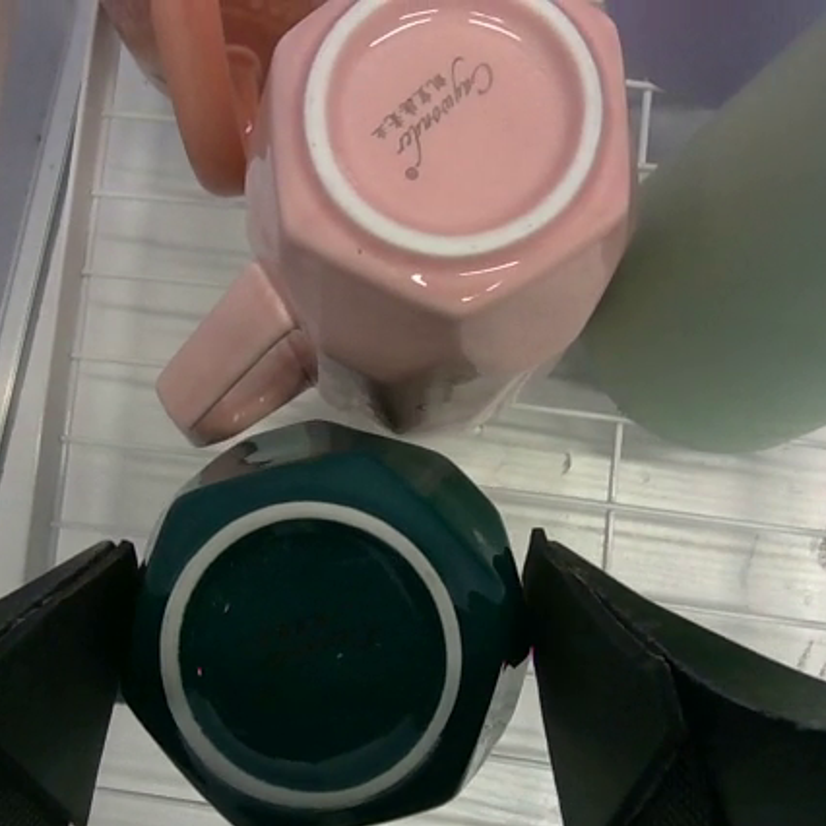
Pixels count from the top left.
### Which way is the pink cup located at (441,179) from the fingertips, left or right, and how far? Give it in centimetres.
2.0 right

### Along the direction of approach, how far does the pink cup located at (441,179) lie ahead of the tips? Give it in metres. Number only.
0.033

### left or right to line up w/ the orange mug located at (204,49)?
left

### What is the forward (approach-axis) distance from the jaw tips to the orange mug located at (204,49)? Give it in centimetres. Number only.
9.8

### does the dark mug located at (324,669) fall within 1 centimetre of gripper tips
No.

